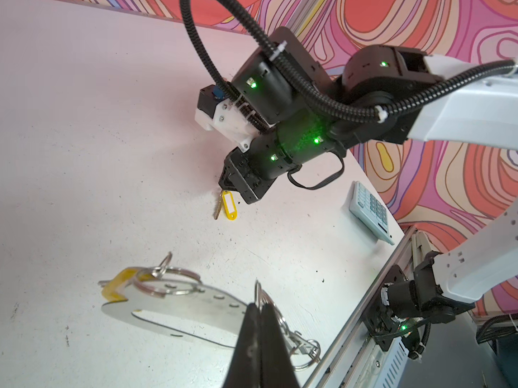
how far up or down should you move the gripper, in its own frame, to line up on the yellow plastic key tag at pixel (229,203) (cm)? 12.1cm down
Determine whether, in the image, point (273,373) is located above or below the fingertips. below
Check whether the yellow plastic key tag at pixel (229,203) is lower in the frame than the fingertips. no
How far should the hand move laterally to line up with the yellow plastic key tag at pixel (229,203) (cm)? 4.5cm left
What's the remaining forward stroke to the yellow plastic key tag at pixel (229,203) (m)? 0.284m
